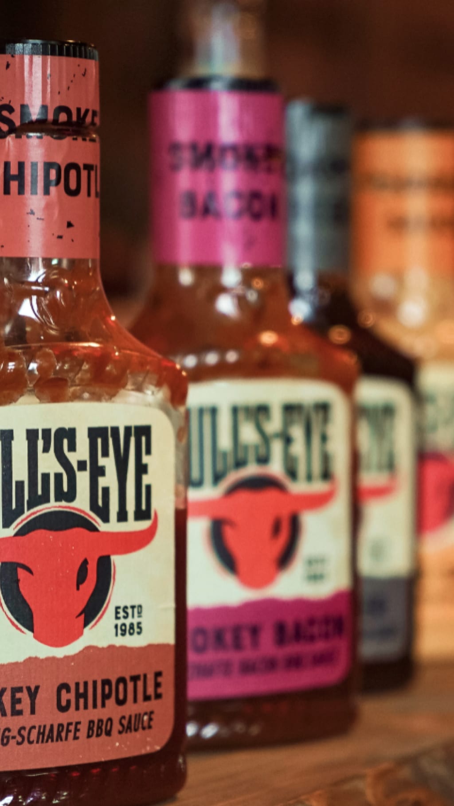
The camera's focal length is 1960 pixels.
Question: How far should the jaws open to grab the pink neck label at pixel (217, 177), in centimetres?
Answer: About 3.6 centimetres.

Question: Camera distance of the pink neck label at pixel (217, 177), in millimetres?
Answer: About 536 millimetres.

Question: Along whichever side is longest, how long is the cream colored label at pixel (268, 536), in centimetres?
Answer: Estimated 8.7 centimetres.

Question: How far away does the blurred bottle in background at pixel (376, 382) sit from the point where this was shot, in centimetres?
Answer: It's 61.4 centimetres away.

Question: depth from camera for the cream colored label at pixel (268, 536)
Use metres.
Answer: It's roughly 0.538 metres from the lens.

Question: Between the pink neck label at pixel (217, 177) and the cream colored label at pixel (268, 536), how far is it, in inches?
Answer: 3.9 inches

